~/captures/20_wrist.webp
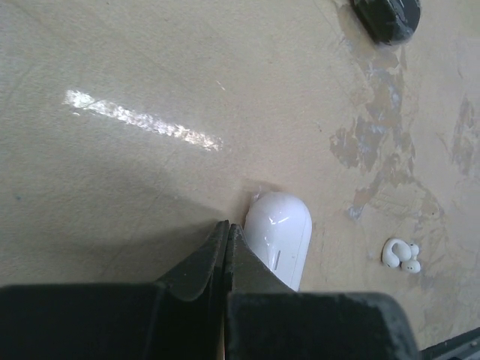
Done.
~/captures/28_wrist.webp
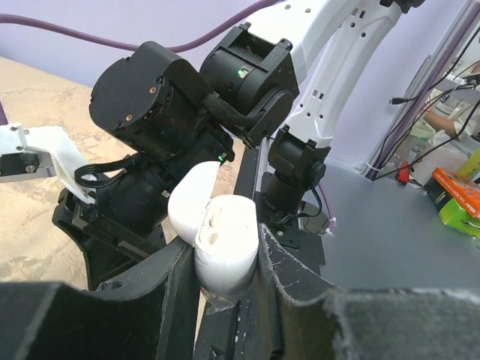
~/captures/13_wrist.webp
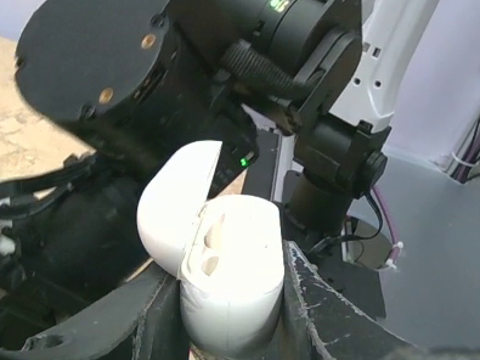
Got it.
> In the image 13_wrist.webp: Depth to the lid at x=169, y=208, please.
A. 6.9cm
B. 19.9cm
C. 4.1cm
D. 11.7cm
D. 11.7cm
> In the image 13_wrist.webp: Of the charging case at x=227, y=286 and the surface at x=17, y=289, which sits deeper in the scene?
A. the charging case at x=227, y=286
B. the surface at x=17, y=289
B. the surface at x=17, y=289
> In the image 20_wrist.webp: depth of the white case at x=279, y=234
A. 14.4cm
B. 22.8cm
A. 14.4cm
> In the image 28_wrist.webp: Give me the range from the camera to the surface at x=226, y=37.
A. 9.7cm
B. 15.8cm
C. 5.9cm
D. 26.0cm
D. 26.0cm
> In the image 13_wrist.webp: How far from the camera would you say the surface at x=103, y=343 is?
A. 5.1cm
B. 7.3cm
B. 7.3cm
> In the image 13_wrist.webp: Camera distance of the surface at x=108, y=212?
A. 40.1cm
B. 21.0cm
B. 21.0cm
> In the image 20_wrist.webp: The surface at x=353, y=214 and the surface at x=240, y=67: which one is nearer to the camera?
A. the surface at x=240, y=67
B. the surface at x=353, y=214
A. the surface at x=240, y=67
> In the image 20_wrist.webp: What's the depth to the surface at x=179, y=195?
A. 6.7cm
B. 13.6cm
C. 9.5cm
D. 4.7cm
B. 13.6cm
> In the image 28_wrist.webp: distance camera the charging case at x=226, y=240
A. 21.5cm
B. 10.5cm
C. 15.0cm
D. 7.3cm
B. 10.5cm
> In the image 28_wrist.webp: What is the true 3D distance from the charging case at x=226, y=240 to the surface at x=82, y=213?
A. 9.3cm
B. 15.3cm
B. 15.3cm
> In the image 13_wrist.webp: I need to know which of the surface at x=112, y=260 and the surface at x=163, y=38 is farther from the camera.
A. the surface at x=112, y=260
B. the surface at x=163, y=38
A. the surface at x=112, y=260
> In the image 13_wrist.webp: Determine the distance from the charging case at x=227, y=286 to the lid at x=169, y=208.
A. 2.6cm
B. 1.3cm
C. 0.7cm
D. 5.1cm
A. 2.6cm
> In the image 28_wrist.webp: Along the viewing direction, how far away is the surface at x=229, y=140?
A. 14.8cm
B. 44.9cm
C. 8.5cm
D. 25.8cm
D. 25.8cm
